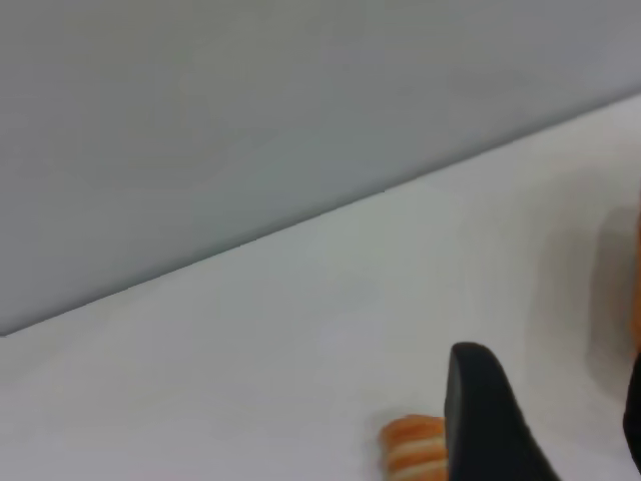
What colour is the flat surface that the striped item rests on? White or pale grey
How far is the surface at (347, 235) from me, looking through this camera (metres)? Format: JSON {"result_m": 0.617}
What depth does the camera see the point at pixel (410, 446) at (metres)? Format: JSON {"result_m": 0.458}
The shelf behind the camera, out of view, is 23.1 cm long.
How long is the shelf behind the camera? The shelf behind the camera is 23.1 cm long.
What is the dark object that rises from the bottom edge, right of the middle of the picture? It is a finger of the gripper.
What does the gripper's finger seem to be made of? It seems to be made of plastic or rubber.
